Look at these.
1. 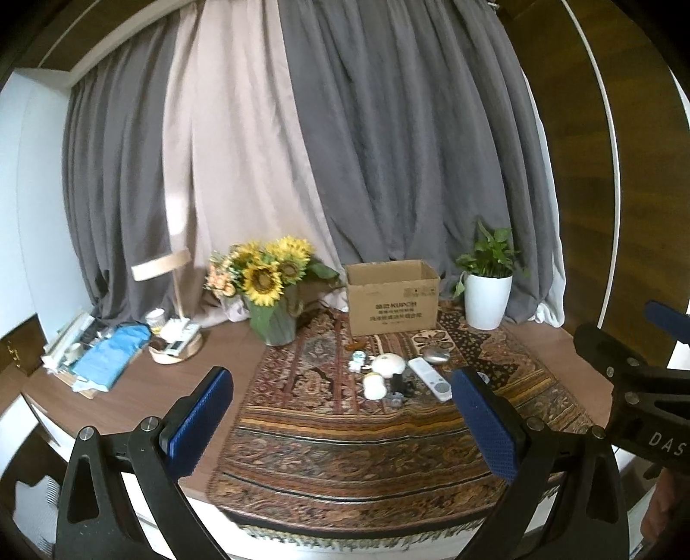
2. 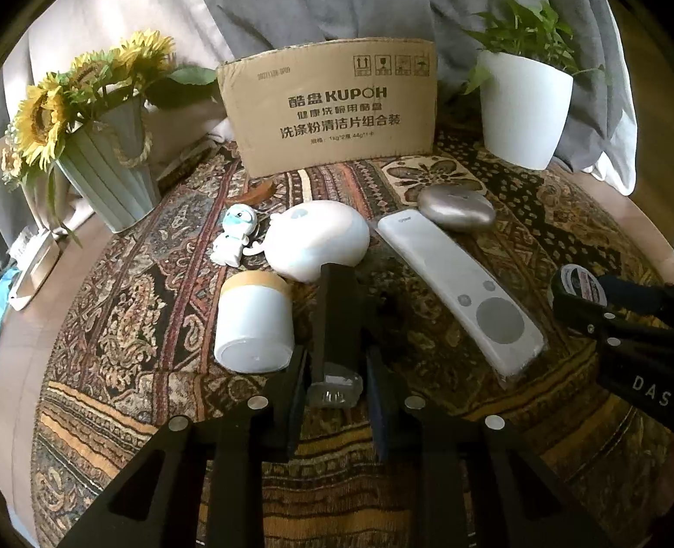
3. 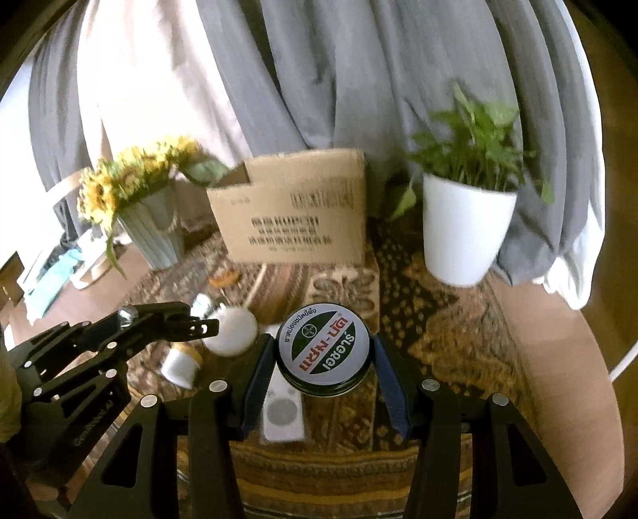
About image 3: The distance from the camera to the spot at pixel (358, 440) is 179 millimetres.
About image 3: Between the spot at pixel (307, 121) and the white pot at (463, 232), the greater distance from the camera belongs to the spot at pixel (307, 121).
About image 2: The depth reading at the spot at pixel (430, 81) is 220 millimetres.
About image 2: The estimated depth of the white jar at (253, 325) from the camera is 110 millimetres.
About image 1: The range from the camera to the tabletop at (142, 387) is 484 millimetres.
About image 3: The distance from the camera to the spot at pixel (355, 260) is 372 millimetres.
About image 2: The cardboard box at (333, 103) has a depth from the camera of 237 millimetres.
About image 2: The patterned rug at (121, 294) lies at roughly 185 millimetres from the camera.
